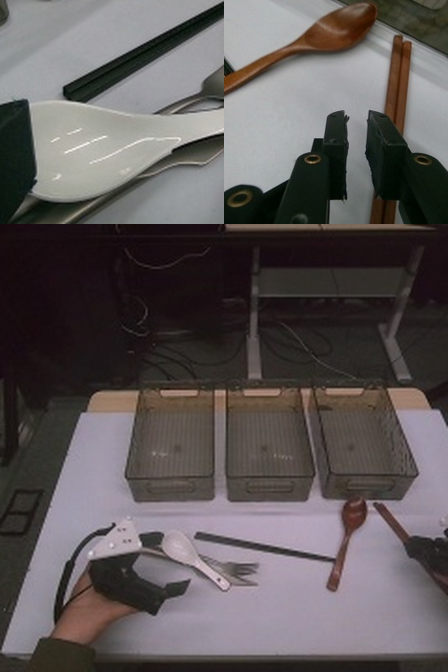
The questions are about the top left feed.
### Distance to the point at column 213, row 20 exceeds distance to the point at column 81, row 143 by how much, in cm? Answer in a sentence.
The point at column 213, row 20 is farther by 8.8 cm.

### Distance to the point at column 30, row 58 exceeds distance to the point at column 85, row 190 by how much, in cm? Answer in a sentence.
The point at column 30, row 58 is farther by 7.2 cm.

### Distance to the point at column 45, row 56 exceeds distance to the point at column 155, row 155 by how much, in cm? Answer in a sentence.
The point at column 45, row 56 is farther by 5.9 cm.

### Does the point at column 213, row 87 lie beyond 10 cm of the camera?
Yep.

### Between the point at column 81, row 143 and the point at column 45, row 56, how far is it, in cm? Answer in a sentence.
My estimate is 8.1 cm.

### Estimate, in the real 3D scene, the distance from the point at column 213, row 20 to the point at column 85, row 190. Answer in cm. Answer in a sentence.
I'd say 15.7 cm.

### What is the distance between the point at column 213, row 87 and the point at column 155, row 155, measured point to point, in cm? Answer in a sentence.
It's about 6.5 cm.

